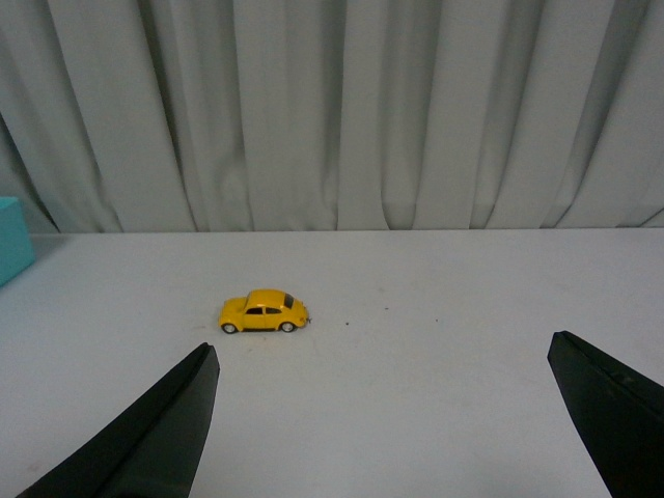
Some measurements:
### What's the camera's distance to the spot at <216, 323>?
50.9cm

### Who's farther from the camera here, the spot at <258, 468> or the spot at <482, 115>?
the spot at <482, 115>

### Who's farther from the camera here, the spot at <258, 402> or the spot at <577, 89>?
the spot at <577, 89>

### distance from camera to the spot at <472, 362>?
45.1cm

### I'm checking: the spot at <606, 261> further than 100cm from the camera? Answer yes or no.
no

